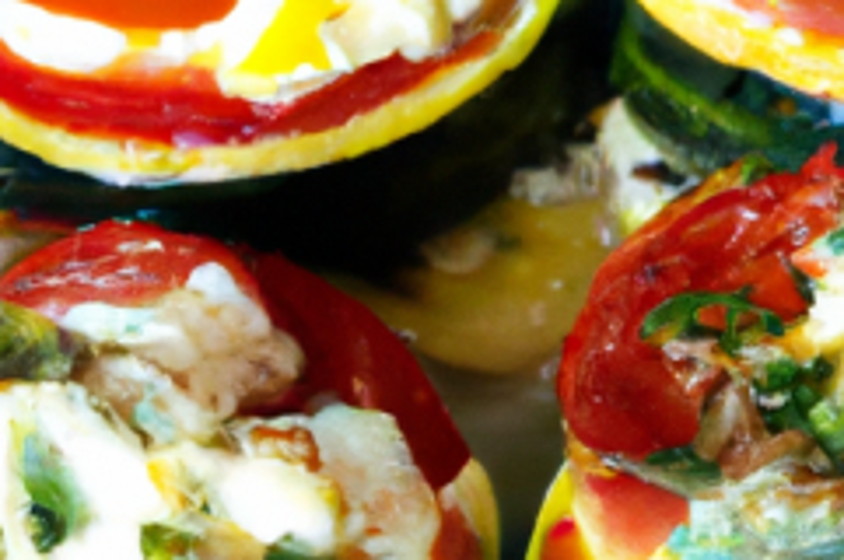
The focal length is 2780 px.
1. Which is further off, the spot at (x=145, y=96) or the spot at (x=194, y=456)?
spot at (x=145, y=96)
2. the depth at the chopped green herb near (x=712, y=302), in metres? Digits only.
0.239
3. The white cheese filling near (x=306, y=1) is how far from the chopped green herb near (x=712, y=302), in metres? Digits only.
0.055
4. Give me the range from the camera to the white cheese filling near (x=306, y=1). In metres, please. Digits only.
0.269
